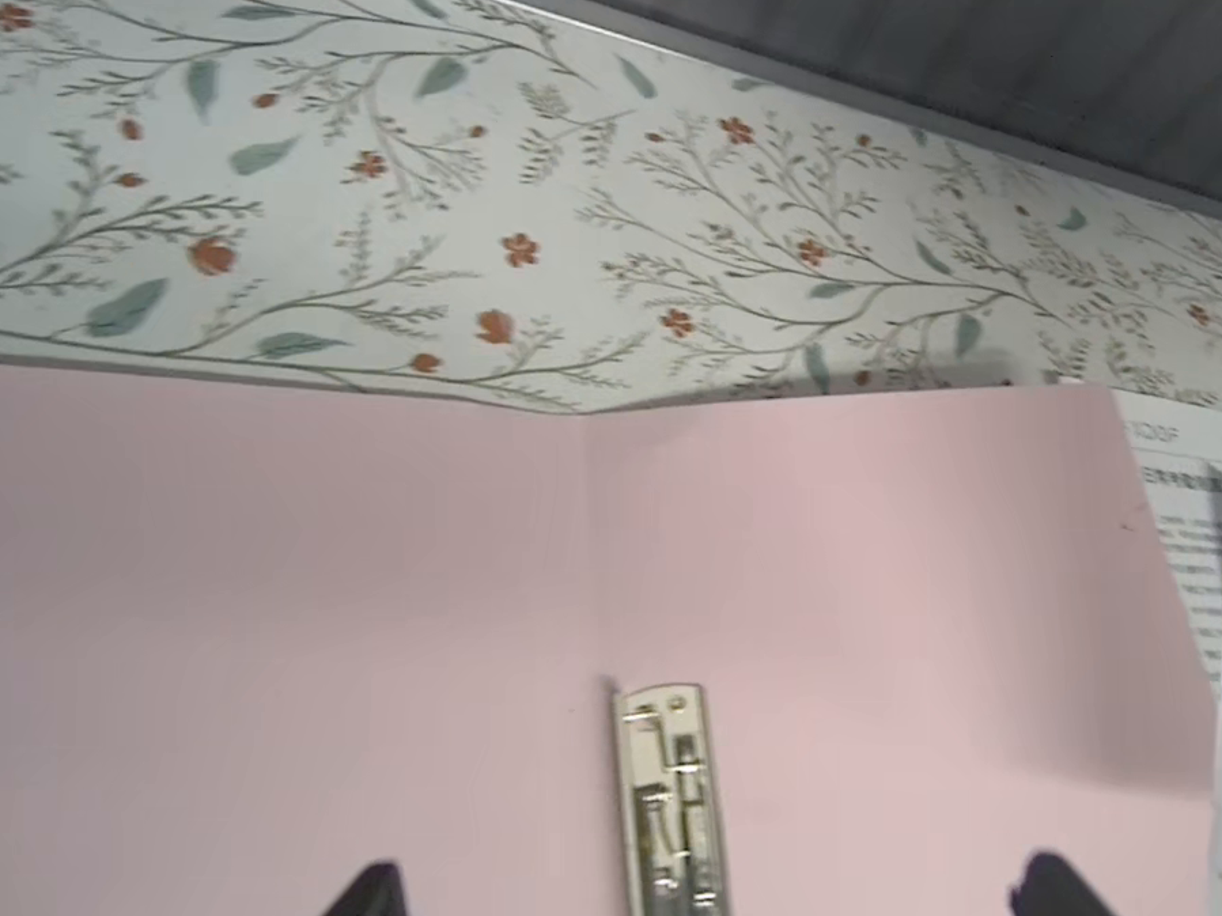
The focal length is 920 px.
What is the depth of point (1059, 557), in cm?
40.2
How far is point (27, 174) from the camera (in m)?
0.33
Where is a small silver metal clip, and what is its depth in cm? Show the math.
Pixel: (669, 786)
Edges: (628, 873), (725, 863)
Size in the image = √((725 − 628)² + (873 − 863)²) = 98 px
Actual size ≈ 3.3 cm
Distance = focal length × actual size ÷ size in the image = 920 × 3.3 ÷ 98 = 31.0 cm
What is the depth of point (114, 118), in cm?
35.8
